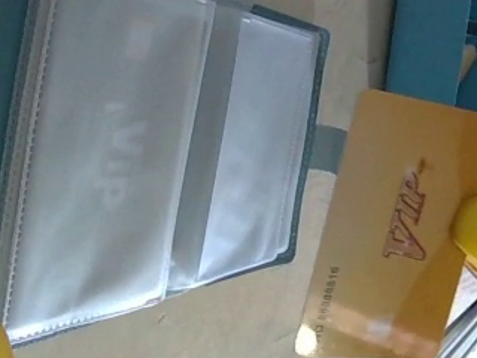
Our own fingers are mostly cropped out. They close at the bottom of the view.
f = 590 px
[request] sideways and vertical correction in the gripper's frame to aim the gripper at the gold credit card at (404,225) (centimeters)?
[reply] Shift 3.3 cm to the right and 3.6 cm down.
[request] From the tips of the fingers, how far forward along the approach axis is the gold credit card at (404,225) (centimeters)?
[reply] Roughly 8.5 cm ahead of the tips.
